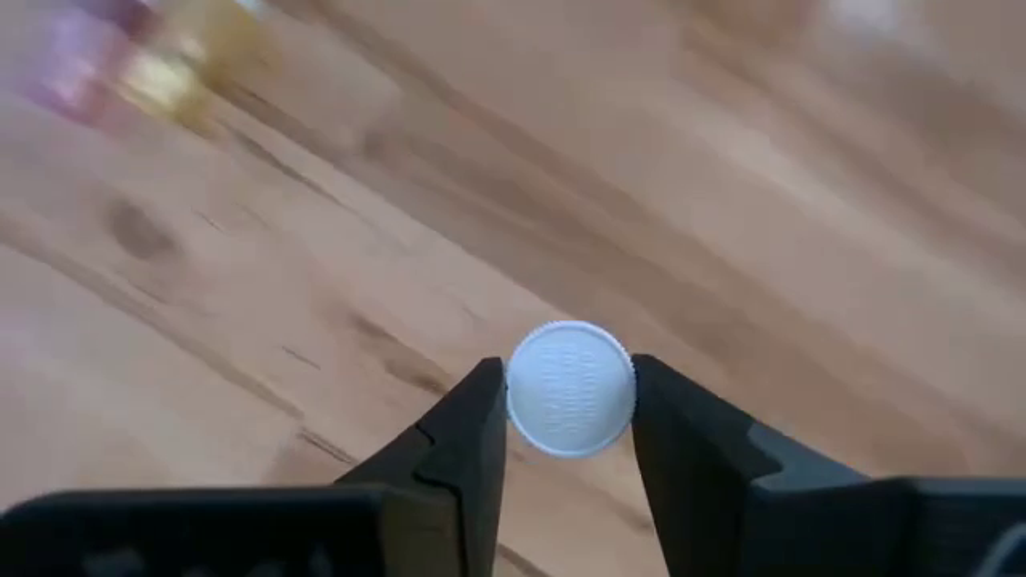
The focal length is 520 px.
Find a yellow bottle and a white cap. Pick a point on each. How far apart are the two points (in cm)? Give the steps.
Yellow bottle: at (209, 37), depth: about 21.5 cm
White cap: at (571, 393), depth: about 10.0 cm
Offset in the image plane: about 18.9 cm
Depth offset = 21.5 - 10.0 = 11.5 cm
Straight-line distance = sqrt(offset in the image plane^2 + depth offset^2) = sqrt(18.9^2 + 11.5^2) = 22.1 cm
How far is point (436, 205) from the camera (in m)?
0.21
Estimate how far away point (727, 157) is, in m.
0.21
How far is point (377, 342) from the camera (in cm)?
20.5
